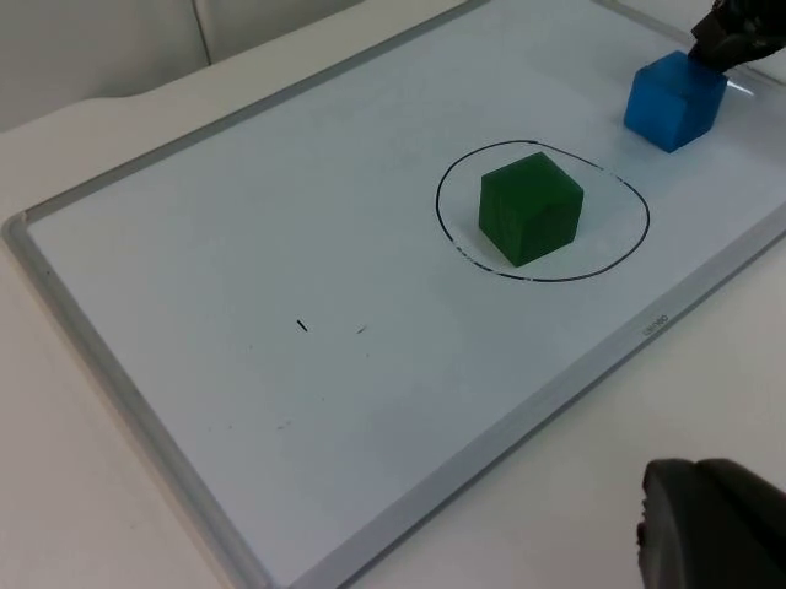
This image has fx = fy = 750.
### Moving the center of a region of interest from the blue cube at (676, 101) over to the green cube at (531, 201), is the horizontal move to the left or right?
left

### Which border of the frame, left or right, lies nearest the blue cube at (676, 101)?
right

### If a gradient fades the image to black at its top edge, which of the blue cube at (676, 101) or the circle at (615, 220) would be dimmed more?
the blue cube

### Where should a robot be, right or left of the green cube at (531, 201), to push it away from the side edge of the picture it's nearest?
right

